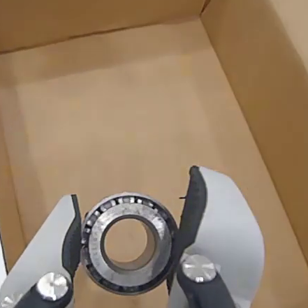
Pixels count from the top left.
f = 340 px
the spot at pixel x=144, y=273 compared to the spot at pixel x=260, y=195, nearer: the spot at pixel x=144, y=273
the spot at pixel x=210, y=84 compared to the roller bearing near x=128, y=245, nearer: the roller bearing near x=128, y=245
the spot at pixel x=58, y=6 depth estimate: 269 mm
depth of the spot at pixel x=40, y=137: 260 mm
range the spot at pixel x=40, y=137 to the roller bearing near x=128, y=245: 109 mm
